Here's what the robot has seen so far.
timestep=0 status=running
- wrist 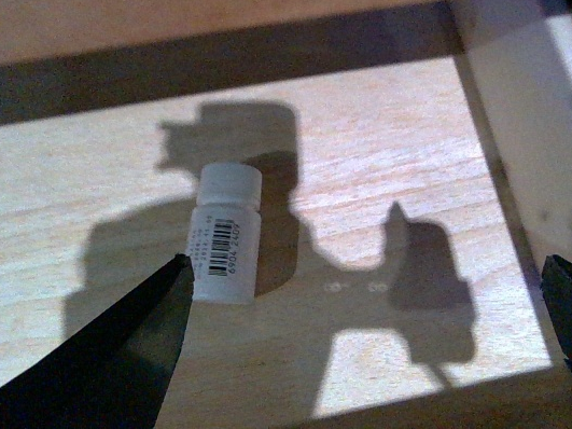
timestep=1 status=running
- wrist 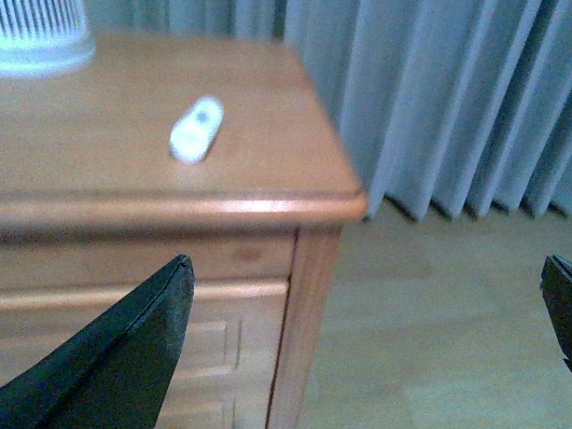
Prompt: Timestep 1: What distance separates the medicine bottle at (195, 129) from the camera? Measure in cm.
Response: Around 33.2 centimetres.

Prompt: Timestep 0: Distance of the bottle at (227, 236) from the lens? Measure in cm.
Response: Around 17.2 centimetres.

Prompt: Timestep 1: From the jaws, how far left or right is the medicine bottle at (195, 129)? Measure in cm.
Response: Left by 11.3 centimetres.

